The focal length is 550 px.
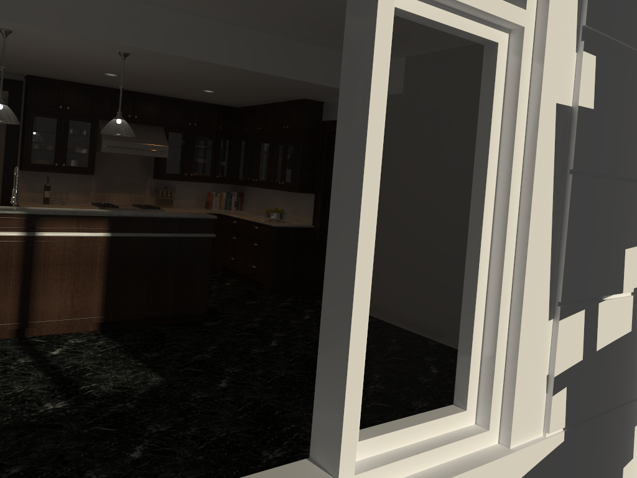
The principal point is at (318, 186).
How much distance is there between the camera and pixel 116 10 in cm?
481

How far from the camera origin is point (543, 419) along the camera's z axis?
7.31 feet

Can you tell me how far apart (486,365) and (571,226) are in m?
0.66

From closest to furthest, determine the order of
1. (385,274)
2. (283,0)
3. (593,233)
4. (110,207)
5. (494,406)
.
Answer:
(494,406) < (593,233) < (283,0) < (385,274) < (110,207)

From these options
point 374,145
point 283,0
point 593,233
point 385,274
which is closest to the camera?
point 374,145

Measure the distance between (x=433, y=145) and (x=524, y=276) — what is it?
3797 mm

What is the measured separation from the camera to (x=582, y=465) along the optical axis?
2412 millimetres

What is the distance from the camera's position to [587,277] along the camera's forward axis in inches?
91.6

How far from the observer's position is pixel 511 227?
2098mm

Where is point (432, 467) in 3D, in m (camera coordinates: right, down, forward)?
(0.39, 0.98, 1.91)

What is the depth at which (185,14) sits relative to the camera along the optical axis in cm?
517

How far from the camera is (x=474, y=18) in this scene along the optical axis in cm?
200

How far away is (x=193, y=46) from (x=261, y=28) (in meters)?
0.72

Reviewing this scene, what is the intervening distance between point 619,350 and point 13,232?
14.4 ft

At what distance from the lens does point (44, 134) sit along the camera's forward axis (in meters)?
7.34

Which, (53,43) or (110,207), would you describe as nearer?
(53,43)

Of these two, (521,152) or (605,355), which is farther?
(605,355)

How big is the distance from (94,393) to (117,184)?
4.97 m

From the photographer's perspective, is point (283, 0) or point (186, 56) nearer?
point (283, 0)

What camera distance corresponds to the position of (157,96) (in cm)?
815

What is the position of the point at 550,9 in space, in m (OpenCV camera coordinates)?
(0.88, -0.67, 2.08)

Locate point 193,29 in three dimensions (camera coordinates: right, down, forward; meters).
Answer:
(-1.19, -1.50, 5.22)

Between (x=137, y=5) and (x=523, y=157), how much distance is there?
398 centimetres
